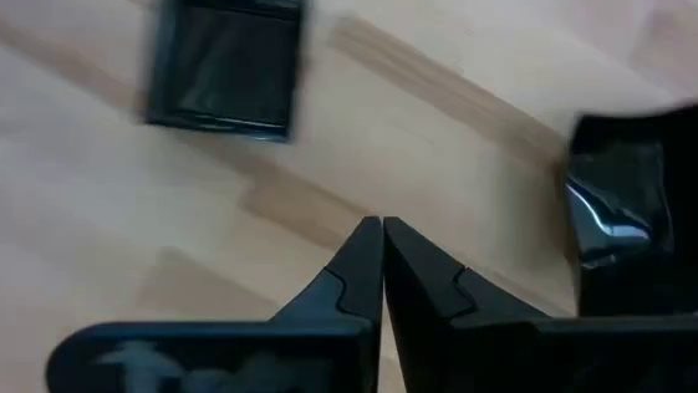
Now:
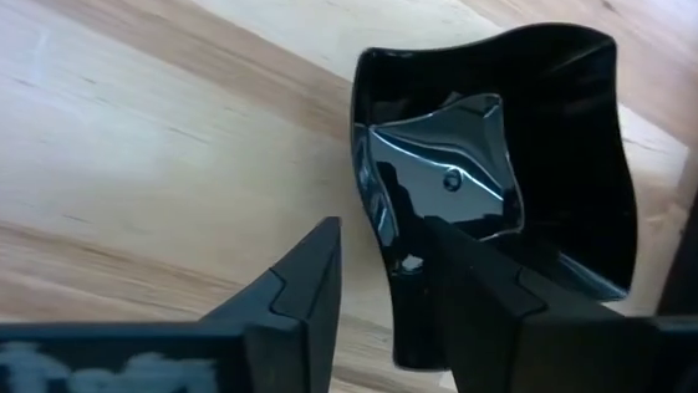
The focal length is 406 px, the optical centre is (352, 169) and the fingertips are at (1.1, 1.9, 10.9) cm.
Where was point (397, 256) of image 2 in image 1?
[595, 256]
